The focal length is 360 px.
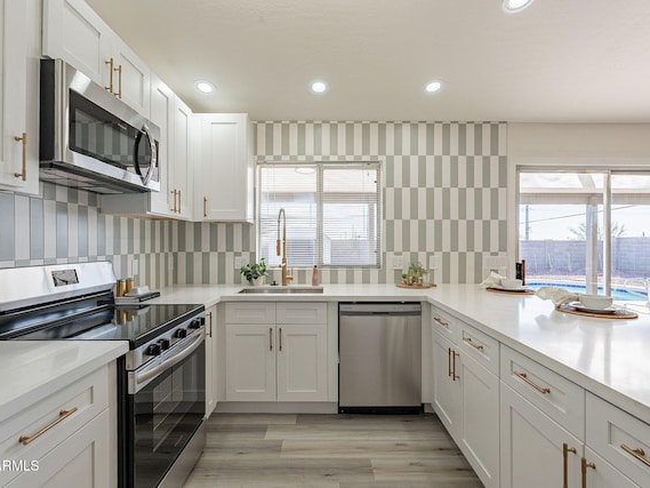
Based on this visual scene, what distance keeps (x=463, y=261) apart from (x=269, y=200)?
1.89 m

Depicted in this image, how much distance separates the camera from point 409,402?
2655 mm

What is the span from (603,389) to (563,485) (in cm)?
43

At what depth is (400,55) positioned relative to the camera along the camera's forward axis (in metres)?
2.50

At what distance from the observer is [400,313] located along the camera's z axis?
2659mm

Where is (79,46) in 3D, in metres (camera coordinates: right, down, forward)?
(-1.03, -0.83, 1.52)

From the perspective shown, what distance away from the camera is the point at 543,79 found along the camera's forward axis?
2.71 metres

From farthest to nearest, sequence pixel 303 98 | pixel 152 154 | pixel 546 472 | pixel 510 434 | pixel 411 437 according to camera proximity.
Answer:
1. pixel 303 98
2. pixel 411 437
3. pixel 152 154
4. pixel 510 434
5. pixel 546 472

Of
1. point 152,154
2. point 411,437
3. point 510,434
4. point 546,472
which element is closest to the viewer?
point 546,472

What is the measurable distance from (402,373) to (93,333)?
6.57 ft

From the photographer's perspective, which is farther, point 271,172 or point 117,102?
point 271,172

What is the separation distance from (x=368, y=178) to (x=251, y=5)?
172 centimetres

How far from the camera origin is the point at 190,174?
2826 millimetres

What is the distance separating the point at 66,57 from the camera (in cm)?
142

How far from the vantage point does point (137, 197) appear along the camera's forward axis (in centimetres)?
210

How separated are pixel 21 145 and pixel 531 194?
3.73 m

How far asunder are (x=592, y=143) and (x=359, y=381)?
301 cm

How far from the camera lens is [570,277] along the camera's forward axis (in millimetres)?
3443

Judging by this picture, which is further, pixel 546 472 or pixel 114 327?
pixel 114 327

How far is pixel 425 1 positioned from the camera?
2.07m

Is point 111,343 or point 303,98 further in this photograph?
point 303,98

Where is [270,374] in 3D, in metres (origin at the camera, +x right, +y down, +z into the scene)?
(-0.40, 0.96, 2.66)

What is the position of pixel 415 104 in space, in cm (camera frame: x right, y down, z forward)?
(76, -117, 305)
